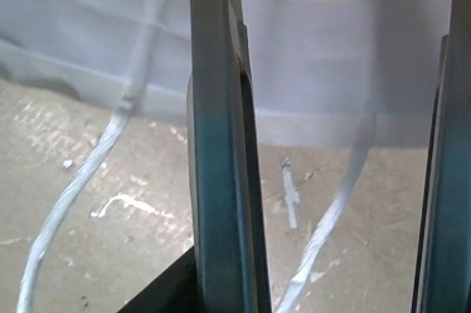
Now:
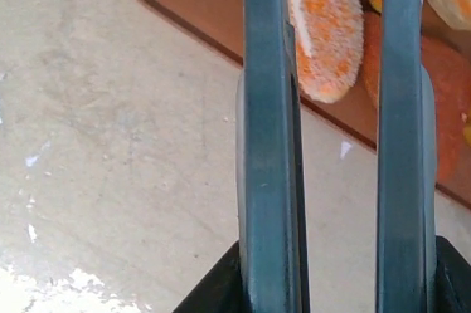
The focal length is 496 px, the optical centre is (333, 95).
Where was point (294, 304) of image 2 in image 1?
on the gripper
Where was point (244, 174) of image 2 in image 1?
moved
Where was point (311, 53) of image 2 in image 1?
out of view
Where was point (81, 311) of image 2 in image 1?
out of view
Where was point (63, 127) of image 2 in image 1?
[358, 246]
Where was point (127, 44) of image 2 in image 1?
hidden
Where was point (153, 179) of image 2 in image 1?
out of view
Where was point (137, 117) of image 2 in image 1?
hidden
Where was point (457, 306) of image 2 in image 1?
on the gripper
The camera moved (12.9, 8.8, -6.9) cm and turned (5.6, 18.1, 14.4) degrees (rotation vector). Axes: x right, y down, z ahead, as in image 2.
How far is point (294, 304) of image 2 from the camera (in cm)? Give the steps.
Match in image 1: it moves with the camera, so can't triangulate
Depth by eye ~ 7.5 cm
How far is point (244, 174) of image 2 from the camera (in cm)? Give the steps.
Match in image 1: it moved, so can't triangulate
Depth by eye ~ 8.0 cm
